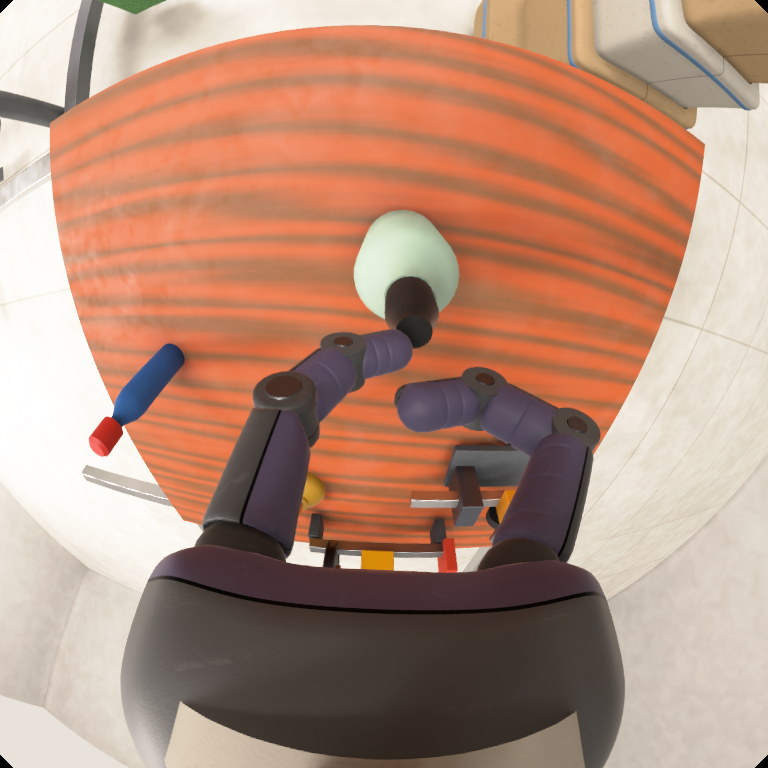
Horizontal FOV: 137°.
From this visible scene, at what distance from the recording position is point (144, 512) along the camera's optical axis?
82.63 inches

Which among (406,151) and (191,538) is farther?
(191,538)

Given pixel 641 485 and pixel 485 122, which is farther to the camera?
pixel 641 485

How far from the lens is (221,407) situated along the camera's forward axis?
38.5 centimetres

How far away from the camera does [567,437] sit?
0.08 meters

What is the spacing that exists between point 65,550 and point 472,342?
30.876ft

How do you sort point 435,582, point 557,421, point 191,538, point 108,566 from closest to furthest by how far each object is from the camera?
point 435,582, point 557,421, point 191,538, point 108,566

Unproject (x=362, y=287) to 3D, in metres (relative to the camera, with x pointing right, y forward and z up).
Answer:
(-0.013, 0.193, 0.060)

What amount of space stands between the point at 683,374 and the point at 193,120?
207.0 cm

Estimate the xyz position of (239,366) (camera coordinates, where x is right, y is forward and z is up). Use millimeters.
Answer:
(-167, 347, 20)

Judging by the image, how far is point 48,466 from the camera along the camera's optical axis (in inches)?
75.69

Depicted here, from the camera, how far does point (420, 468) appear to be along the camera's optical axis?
44.5 centimetres

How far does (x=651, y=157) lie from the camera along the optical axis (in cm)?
18.8

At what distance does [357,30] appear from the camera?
0.15 m

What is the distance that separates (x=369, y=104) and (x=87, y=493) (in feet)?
12.19

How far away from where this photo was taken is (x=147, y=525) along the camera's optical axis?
226.0cm

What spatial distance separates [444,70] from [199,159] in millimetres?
230

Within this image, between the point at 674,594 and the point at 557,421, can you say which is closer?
the point at 557,421

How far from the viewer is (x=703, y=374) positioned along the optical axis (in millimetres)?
1200

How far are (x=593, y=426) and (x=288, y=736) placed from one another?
0.10 metres

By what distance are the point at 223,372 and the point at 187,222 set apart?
0.586 feet

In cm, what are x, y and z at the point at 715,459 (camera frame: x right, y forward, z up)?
(294.0, 170.6, -67.0)

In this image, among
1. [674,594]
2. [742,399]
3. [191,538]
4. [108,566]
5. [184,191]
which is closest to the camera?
[184,191]
